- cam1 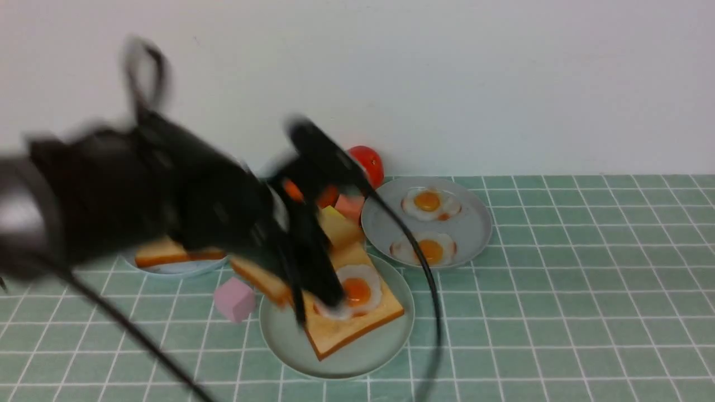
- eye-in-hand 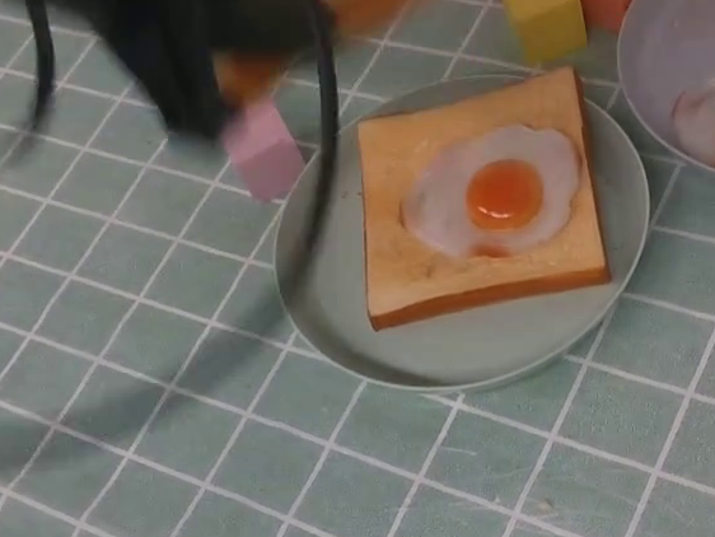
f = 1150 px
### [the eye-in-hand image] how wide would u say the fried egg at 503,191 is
83 millimeters

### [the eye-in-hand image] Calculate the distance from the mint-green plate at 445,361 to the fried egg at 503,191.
88 millimeters

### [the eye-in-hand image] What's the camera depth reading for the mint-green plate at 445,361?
559 millimeters

